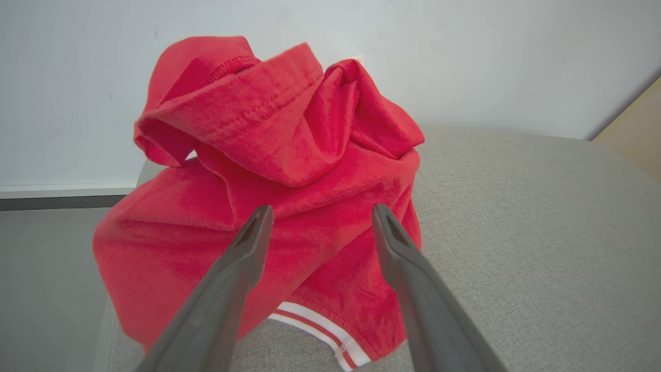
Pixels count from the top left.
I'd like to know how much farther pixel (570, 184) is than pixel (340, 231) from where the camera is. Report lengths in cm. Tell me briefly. Compared with pixel (340, 231), pixel (570, 184) is farther from the lens by 19.0 centimeters.
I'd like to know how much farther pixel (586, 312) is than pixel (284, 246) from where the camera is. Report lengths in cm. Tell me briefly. Compared with pixel (284, 246), pixel (586, 312) is farther from the lens by 6.4 centimeters.
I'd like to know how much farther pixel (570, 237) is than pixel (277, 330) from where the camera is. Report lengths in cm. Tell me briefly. Compared with pixel (277, 330), pixel (570, 237) is farther from the lens by 10.6 centimeters.
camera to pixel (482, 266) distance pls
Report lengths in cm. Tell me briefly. Seen from the camera, pixel (482, 266) lies at a depth of 20.5 centimeters.
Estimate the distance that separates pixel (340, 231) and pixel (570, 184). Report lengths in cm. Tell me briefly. A straight line from pixel (340, 231) to pixel (570, 184) would be 37.8 centimeters long.
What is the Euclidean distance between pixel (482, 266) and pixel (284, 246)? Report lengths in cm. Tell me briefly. As the crow flies, pixel (482, 266) to pixel (284, 246) is 16.9 centimeters.
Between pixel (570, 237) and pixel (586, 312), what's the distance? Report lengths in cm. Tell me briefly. Pixel (570, 237) and pixel (586, 312) are 9.3 centimeters apart.
